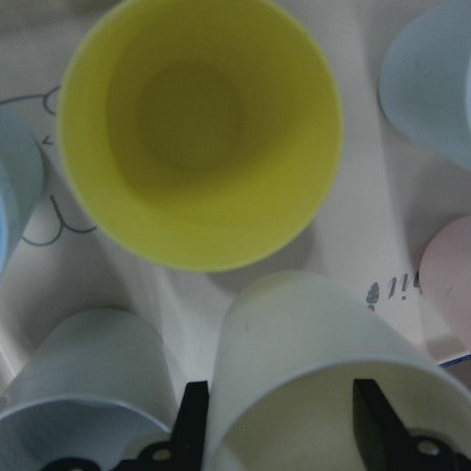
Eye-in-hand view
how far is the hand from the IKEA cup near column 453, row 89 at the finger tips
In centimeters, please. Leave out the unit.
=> 11.6
